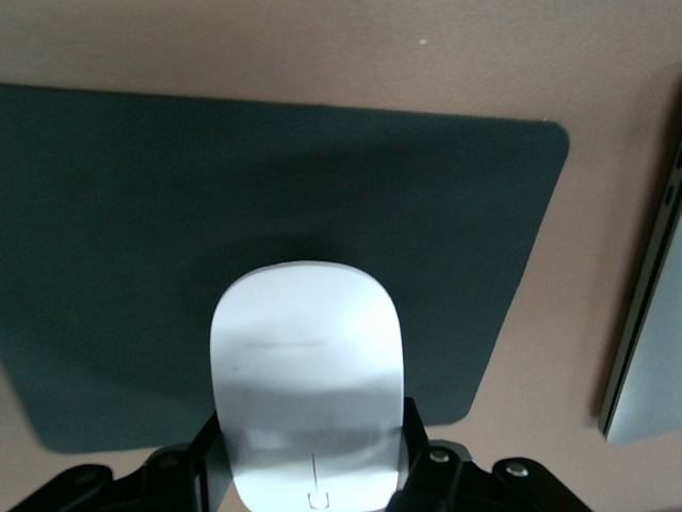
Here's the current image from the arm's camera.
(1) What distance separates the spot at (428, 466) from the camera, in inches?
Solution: 4.3 in
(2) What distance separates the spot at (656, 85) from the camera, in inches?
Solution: 5.5 in
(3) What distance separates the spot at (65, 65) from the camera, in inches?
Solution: 4.4 in
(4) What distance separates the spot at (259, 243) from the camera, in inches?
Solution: 5.8 in
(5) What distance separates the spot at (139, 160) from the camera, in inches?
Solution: 5.0 in
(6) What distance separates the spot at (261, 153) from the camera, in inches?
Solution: 5.2 in
